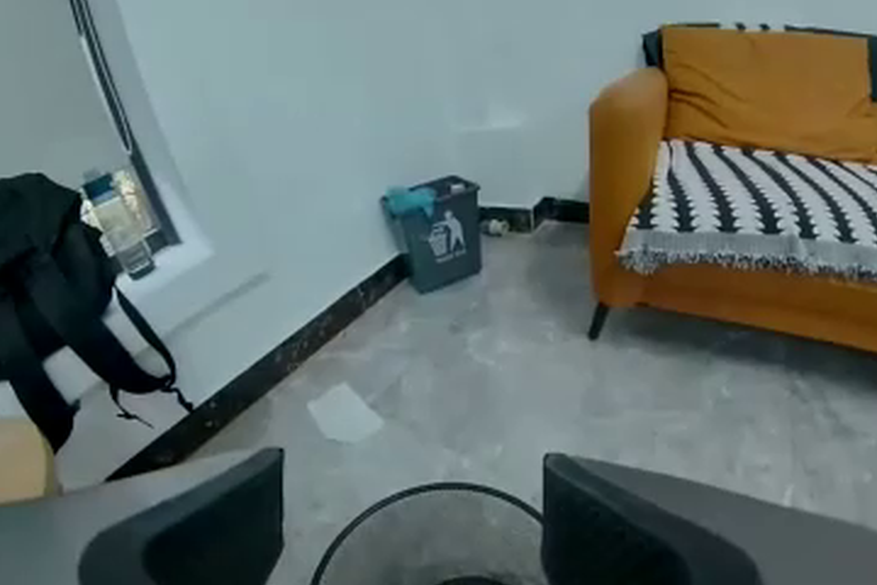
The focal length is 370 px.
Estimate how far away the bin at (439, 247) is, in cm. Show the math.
Actual size ≈ 24.0 cm
Edge pixels: (401, 247), (478, 217)
Apparent size = √((478 - 401)² + (247 - 217)²) = 83 px
Depth = focal length × actual size / apparent size = 370 × 24.0 / 83 = 107.0 cm
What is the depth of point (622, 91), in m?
0.512
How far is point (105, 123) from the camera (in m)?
0.683
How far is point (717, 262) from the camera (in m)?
0.462
